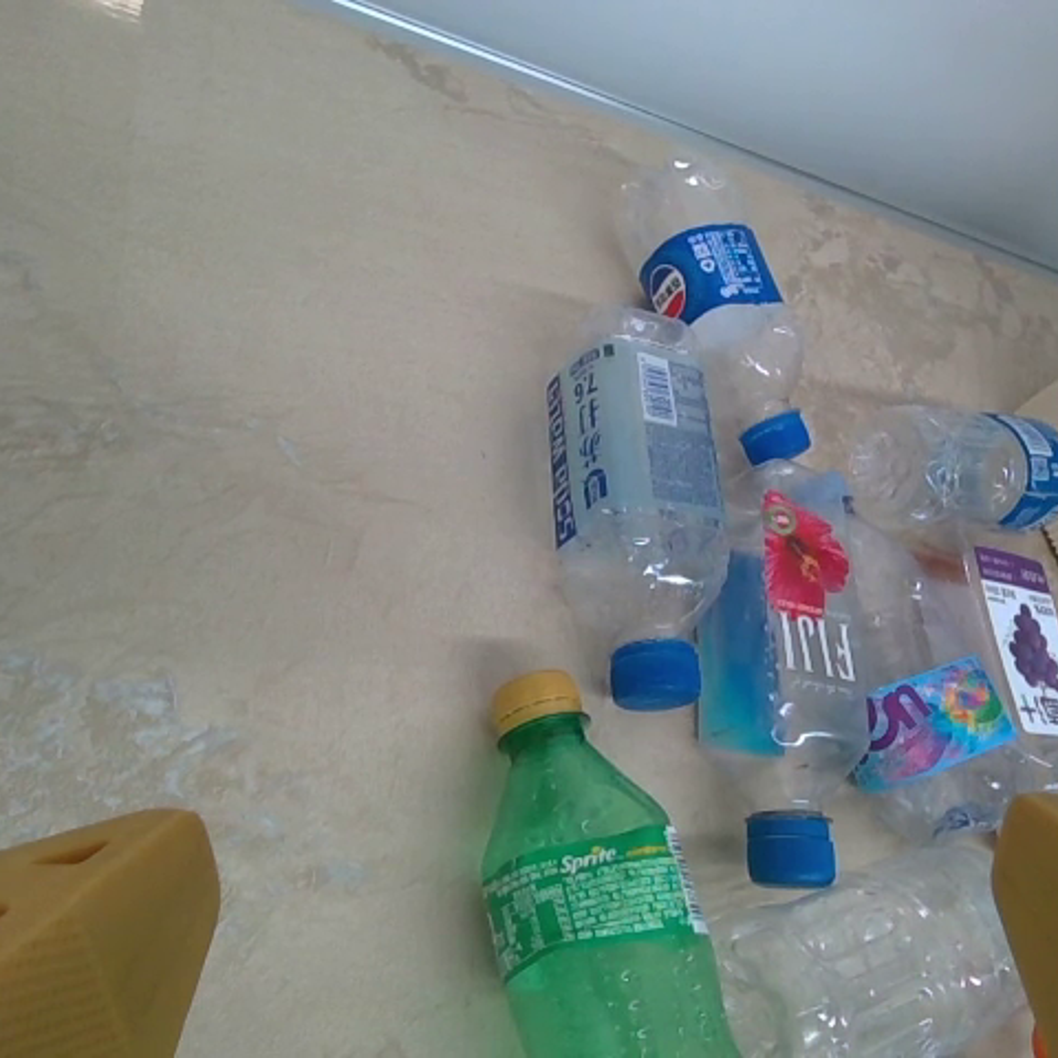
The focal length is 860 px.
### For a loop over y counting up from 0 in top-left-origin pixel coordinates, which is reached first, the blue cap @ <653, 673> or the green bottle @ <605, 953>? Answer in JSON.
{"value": "the blue cap"}

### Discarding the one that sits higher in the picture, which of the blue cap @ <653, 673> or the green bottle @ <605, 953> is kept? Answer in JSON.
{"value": "the green bottle"}

